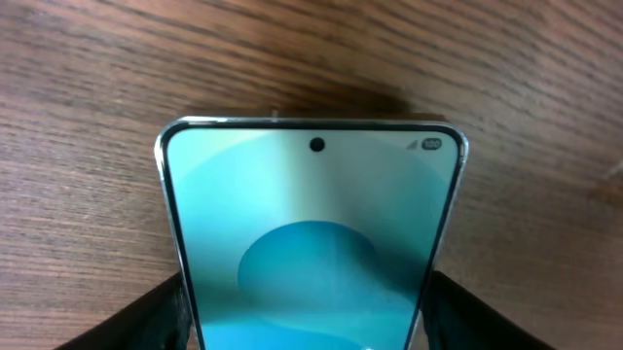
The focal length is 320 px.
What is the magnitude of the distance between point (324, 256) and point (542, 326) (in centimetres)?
12.9

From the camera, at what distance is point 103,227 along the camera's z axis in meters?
0.08

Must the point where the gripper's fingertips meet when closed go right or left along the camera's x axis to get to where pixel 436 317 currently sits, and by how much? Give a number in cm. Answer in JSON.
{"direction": "right", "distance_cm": 3.4}

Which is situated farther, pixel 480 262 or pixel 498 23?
pixel 480 262

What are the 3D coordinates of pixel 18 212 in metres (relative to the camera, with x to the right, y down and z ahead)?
(-0.073, 0.009, 0.078)

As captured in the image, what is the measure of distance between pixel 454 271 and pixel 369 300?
0.141ft

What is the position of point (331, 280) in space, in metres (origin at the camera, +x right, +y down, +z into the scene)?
(0.005, 0.029, 0.087)

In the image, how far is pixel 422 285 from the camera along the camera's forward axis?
9.0cm

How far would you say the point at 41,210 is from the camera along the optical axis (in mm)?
79

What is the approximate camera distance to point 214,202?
74 millimetres

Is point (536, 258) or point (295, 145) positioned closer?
point (295, 145)

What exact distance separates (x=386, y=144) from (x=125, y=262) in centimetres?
8.0

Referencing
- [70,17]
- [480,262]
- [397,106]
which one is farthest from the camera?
[480,262]

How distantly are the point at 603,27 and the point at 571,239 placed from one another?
77mm

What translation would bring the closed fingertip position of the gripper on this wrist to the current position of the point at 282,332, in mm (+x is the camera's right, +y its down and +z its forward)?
(-8, 14, 0)

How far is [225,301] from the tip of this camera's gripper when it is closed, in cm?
2.4

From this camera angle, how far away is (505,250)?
115mm

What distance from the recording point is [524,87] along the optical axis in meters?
0.09

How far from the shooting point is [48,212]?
79 millimetres

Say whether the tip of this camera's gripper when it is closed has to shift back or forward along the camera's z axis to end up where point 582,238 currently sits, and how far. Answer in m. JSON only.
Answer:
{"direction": "forward", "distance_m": 0.024}

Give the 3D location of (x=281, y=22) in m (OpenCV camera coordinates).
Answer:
(-0.007, -0.033, 0.068)

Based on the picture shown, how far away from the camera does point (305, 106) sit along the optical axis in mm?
78

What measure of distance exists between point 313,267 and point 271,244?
14 mm

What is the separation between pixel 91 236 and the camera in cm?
8.5

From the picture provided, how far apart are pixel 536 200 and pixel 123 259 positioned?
132mm

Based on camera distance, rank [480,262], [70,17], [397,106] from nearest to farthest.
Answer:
[70,17]
[397,106]
[480,262]

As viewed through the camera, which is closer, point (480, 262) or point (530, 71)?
point (530, 71)
